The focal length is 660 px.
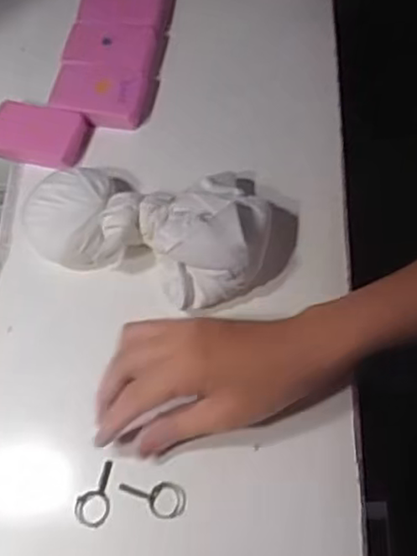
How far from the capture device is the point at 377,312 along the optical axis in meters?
0.395

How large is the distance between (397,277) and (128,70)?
0.276 meters

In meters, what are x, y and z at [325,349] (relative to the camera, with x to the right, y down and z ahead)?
(0.071, 0.043, 0.392)

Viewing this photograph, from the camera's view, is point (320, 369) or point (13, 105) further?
point (13, 105)

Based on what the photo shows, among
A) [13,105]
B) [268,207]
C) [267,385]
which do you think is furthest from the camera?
[13,105]

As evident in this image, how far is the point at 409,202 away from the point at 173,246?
896 mm

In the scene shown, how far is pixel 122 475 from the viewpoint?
0.420 metres

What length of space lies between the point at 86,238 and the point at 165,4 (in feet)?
0.785

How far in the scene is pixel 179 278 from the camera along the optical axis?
449 mm

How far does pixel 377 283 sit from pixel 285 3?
0.390 metres

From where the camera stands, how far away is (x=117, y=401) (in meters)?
0.404

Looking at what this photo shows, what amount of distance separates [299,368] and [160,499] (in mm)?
120

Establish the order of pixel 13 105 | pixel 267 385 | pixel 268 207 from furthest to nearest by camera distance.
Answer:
1. pixel 13 105
2. pixel 268 207
3. pixel 267 385

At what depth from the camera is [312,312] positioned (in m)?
0.412

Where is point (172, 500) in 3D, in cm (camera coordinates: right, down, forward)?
(-2.2, 13.9, 41.2)

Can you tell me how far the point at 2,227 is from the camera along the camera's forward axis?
519 mm

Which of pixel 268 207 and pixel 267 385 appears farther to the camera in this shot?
pixel 268 207

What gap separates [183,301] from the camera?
0.451 m

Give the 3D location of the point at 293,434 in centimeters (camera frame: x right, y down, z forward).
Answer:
(5.4, 10.0, 41.5)

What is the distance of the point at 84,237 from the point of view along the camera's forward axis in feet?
1.543

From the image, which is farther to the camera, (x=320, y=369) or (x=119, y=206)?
(x=119, y=206)

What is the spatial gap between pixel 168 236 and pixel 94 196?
0.069 meters

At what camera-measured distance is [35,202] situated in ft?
1.589
